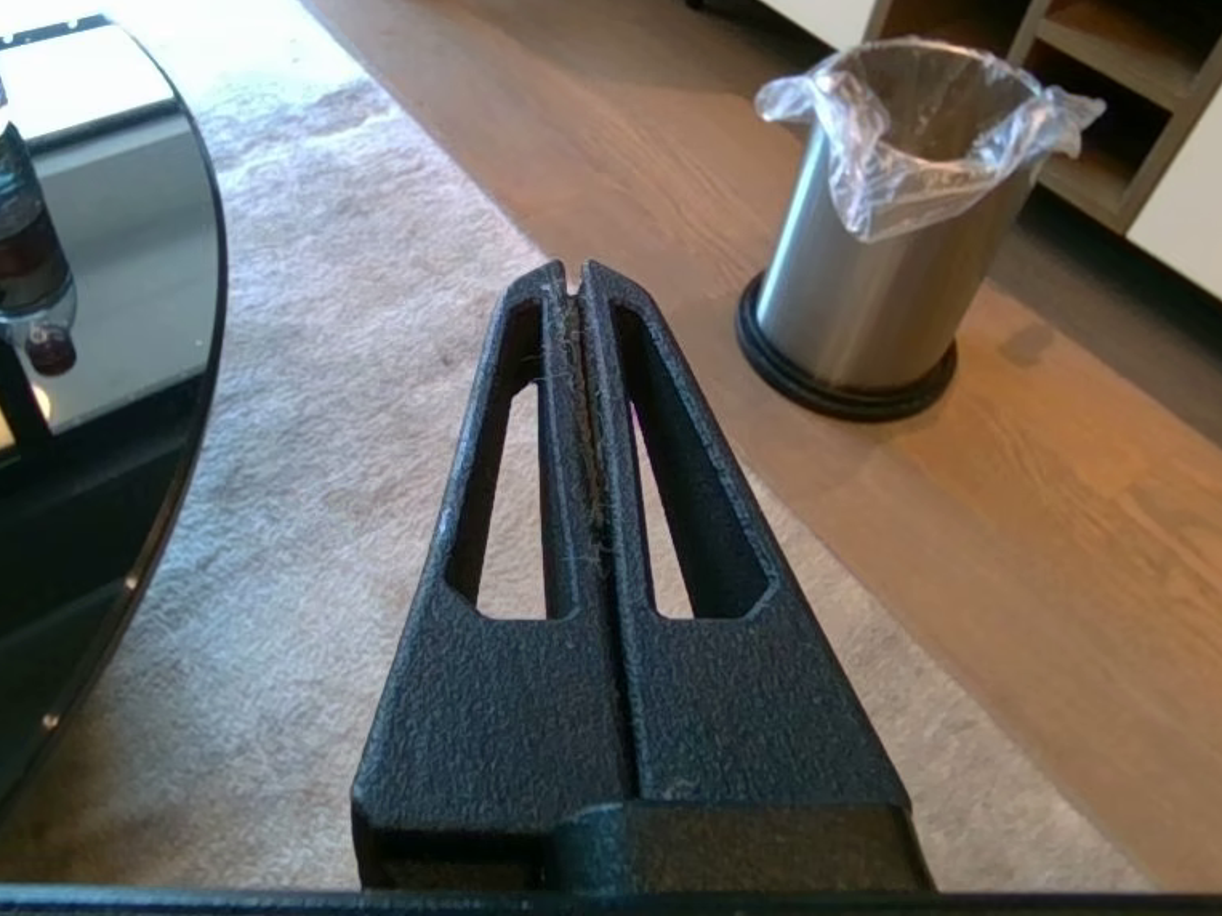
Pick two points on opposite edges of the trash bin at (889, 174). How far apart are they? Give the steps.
Physical size ≈ 36.5 cm
Edges: (772, 385), (960, 48)
Apparent size = √((960 − 772)² + (385 − 48)²) = 386 px
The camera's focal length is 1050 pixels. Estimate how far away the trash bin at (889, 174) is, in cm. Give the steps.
Depth = focal length × physical size ÷ apparent size = 1050 × 36.5 ÷ 386 = 99.3 cm
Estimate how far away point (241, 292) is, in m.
1.15
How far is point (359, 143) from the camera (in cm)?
133.9
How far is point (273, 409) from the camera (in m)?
1.03
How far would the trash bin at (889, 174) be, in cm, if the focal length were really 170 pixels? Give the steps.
Depth = focal length × physical size ÷ apparent size = 170 × 36.5 ÷ 386 = 16.1 cm
